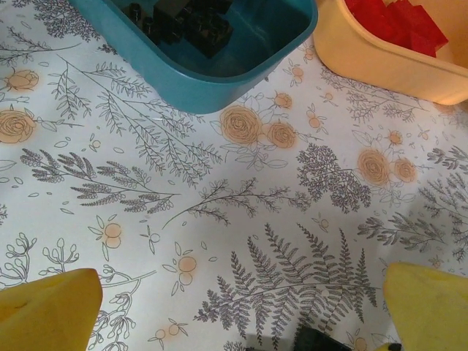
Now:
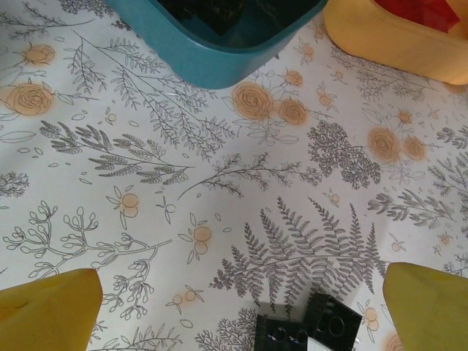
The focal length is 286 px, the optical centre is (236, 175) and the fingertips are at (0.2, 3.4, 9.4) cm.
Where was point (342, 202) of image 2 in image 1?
[331, 228]
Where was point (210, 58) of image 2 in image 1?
[195, 87]
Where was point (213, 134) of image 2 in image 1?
[200, 159]
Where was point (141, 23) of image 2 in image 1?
[127, 49]
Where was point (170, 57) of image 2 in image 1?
[156, 83]
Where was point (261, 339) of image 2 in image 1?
out of view
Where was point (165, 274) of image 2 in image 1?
[148, 307]
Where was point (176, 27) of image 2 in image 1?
[160, 57]
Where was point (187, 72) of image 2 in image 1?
[173, 98]
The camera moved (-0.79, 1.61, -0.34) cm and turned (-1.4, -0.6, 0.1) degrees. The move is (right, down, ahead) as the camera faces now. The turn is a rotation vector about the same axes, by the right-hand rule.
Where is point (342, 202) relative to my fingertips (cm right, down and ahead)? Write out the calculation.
Match in image 1: (331, 228)
Lens distortion: small
Corrected for the turn = (331, 228) rotated by (1.4, 0.6, -0.1) degrees = (334, 221)
Parallax in y = 221 - 202 = 19 px
Pixels from centre = 221 - 175 = 46 px
Depth = (focal length * move down - pixels from centre * move ahead) / parallax = (286 * 1.61 - 46 * (-0.34)) / 19 = (460.46 - (-15.64)) / 19 = 476.1 / 19 = 25.1 cm
Right of the camera = (x - centre x) * depth / focal length = (342 - 236) * 25.1 / 286 = 9.3 cm
Down from the camera = (y - centre y) * depth / focal length = (202 - 175) * 25.1 / 286 = 2.4 cm
From the fingertips = (right, down, depth) - fingertips = (9.3, 2.4, 25.1) - (0.2, 3.4, 9.4) = (9.1, -1.0, 15.7) cm
Between the fingers? no
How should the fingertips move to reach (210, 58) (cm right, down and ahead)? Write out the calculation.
Match in image 1: (195, 87)
Lens distortion: small, but the shift is too small to rely on once the turn is undone
Depth by eye ~ 19.5 cm
Right of the camera = (x - centre x) * depth / focal length = (210 - 236) * 19.5 / 286 = -1.8 cm
Down from the camera = (y - centre y) * depth / focal length = (58 - 175) * 19.5 / 286 = -8.0 cm
From the fingertips = (right, down, depth) - fingertips = (-1.8, -8.0, 19.5) - (0.2, 3.4, 9.4) = (-2.0, -11.4, 10.1) cm
Between the fingers? no
